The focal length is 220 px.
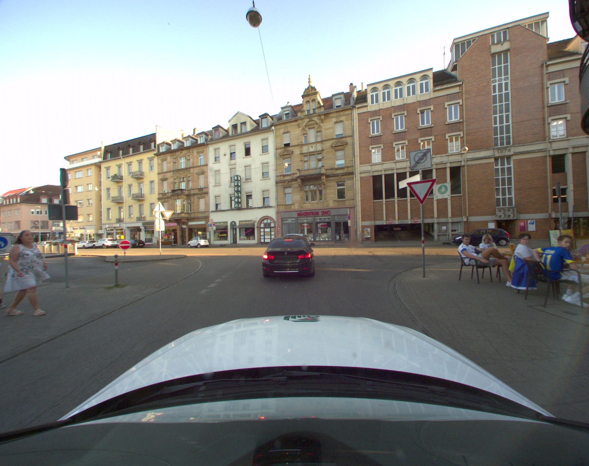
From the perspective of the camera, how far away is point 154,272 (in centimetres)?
962

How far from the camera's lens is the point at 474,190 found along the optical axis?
22764 millimetres

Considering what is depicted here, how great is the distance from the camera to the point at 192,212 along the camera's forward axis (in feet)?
117

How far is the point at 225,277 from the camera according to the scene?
796cm

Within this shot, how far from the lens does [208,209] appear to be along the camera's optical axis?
3478 cm

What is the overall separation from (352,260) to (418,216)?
17.8 metres

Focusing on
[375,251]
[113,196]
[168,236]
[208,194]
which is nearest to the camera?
[375,251]

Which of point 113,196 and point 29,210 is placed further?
point 29,210

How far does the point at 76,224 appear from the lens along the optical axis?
47.5m

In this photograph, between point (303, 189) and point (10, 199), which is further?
point (10, 199)

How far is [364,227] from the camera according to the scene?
26.6 metres

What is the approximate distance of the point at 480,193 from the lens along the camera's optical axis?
2256cm

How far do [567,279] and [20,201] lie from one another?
95.2 m

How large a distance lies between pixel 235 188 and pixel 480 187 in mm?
29249

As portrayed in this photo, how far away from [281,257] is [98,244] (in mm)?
44539

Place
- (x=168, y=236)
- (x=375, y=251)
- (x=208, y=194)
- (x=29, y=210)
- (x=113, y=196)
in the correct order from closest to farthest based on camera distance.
1. (x=375, y=251)
2. (x=208, y=194)
3. (x=168, y=236)
4. (x=113, y=196)
5. (x=29, y=210)

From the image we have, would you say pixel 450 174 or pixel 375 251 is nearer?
pixel 375 251

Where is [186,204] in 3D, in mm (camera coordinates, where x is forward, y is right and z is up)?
(36334, -18408, 4434)

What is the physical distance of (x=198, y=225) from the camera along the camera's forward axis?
3534 cm

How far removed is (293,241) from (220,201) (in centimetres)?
2985

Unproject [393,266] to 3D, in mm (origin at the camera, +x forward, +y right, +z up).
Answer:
(9167, 3924, -1433)

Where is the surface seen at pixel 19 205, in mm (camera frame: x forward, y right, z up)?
(56546, -71548, 6650)

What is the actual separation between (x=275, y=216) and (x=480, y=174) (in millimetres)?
23611
